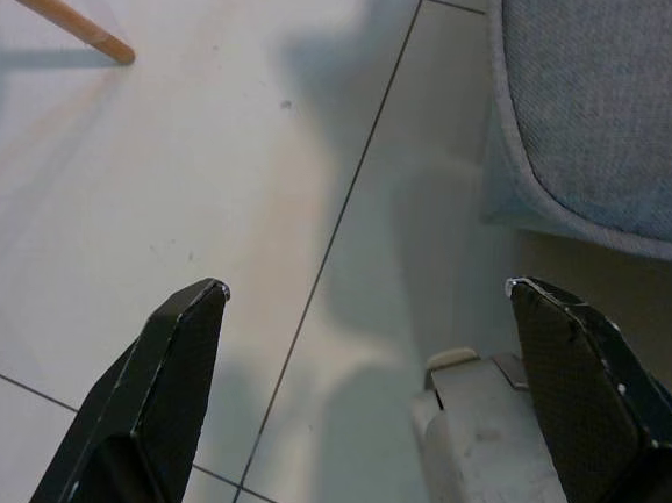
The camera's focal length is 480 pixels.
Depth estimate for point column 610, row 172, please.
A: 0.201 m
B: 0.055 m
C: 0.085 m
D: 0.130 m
A

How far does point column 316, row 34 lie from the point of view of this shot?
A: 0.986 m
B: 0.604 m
B

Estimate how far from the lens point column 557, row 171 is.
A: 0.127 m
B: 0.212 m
B

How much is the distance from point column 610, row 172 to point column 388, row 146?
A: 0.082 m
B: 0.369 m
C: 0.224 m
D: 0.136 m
B

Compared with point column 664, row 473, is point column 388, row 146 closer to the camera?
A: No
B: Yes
A

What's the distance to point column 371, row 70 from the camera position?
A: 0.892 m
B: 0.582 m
B

